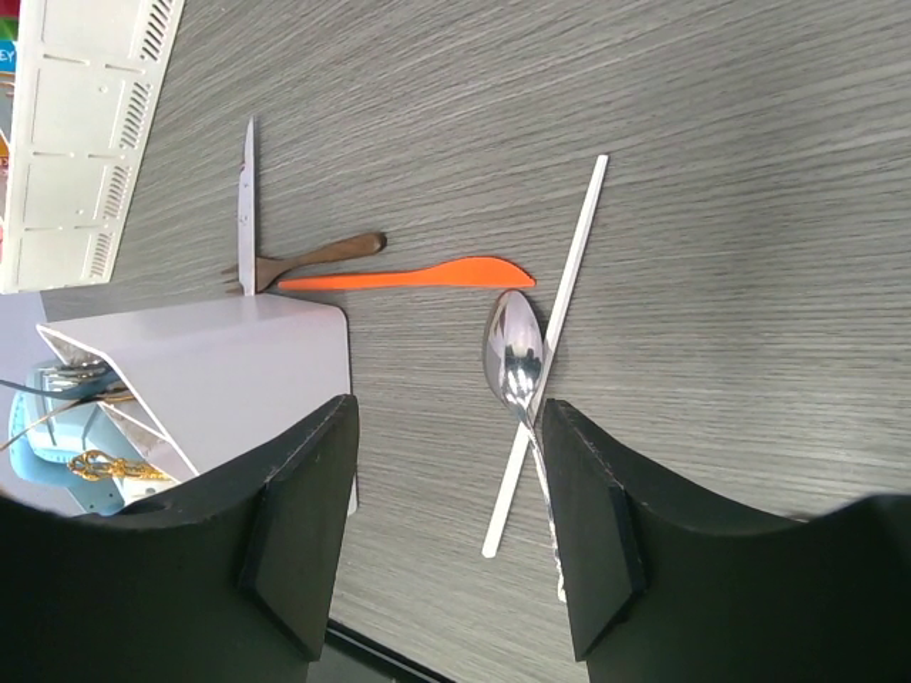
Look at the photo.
### How far am I from the silver spoon, measured at the fingertips? Answer in a sentence.
Distance is 11.1 centimetres.

### Report the distance the brown-handled fork lies ahead of the fingertips along the gripper's heading. Tell me briefly.
Still 15.4 centimetres.

### How far in front of the end effector tip, along its axis, is the silver knife? Tell me briefly.
23.8 centimetres more.

### How far to go forward till I'm level with the white stick? Answer in a sentence.
The white stick is 9.2 centimetres ahead.

### Operator check: the silver knife left or right of TCP? Tell me briefly.
Going by the photo, left.

